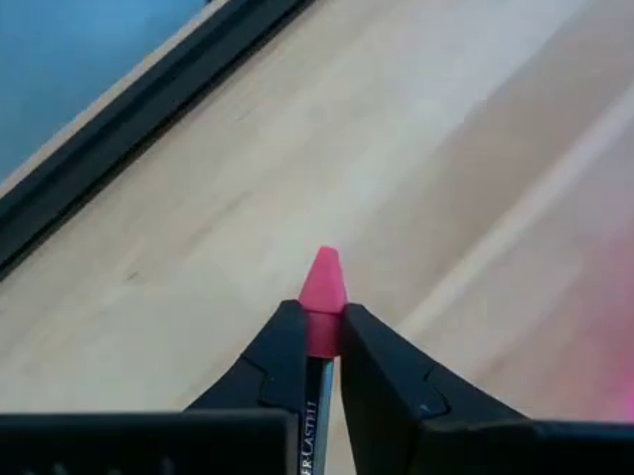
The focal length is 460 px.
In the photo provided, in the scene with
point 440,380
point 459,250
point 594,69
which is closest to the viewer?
point 440,380

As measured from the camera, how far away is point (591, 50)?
9.90 inches

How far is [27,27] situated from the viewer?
233mm

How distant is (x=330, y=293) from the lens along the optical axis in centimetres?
10.3

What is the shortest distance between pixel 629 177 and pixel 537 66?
0.237 feet

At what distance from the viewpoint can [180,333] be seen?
0.21 metres

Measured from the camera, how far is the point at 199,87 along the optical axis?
221 millimetres

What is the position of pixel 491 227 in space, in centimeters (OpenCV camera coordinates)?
(8.4, -0.5, 23.0)

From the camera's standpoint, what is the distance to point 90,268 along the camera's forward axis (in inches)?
8.24

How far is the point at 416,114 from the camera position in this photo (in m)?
0.24

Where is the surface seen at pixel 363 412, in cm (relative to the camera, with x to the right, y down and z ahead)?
(0.8, 3.0, 7.9)

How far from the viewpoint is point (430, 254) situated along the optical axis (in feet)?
0.74

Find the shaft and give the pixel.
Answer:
(307,412)

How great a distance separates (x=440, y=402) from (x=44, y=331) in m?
0.20

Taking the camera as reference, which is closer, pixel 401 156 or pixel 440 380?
pixel 440 380

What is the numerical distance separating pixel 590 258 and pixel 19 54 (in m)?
0.30

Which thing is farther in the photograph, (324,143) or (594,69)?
(594,69)

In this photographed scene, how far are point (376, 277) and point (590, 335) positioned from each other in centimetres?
10.6
